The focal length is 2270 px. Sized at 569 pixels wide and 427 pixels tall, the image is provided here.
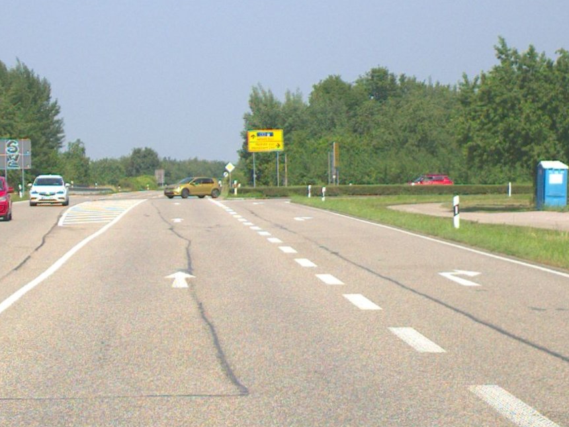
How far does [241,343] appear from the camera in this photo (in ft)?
68.6

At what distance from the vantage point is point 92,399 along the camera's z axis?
1580 centimetres

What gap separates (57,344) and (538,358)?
4.62 m

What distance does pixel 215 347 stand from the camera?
20472mm

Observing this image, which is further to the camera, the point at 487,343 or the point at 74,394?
the point at 487,343

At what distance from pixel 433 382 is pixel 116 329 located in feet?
21.7

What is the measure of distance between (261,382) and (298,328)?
590 centimetres

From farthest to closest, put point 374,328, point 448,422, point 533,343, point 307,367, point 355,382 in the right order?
point 374,328 → point 533,343 → point 307,367 → point 355,382 → point 448,422

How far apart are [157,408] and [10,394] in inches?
62.5

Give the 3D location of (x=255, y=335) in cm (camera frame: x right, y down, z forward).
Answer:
(-28, 117, 2188)

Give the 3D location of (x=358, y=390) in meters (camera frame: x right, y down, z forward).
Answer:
(0.53, 1.28, 16.47)

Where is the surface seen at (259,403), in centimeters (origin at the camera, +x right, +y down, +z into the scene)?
(-17, 129, 1554)

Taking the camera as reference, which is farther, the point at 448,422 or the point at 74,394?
the point at 74,394

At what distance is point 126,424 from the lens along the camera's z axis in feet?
46.7

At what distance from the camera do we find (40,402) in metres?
15.7

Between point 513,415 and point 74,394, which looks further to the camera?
point 74,394

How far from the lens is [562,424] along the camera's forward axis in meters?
14.3

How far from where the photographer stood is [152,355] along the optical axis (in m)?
19.7

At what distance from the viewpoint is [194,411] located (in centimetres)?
1495

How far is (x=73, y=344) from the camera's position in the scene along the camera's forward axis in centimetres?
2098

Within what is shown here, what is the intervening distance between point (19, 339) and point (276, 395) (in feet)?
20.4

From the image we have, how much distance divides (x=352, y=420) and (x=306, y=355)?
5257 millimetres

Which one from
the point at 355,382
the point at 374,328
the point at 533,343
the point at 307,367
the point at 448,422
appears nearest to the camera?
the point at 448,422
